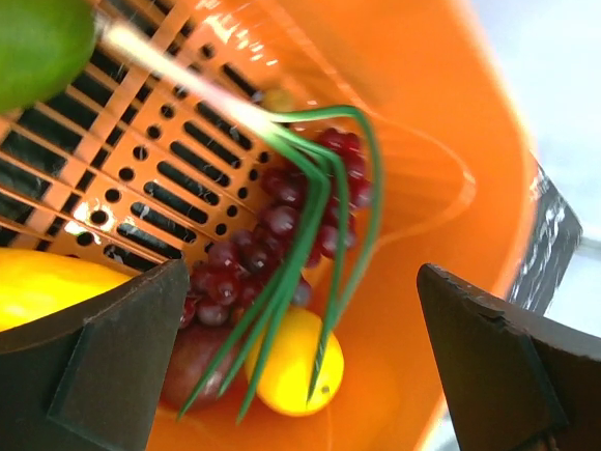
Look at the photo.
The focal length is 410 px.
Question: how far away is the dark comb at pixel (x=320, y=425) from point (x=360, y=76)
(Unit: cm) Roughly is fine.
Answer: not in frame

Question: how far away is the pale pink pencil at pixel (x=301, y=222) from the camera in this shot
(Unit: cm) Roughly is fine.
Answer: not in view

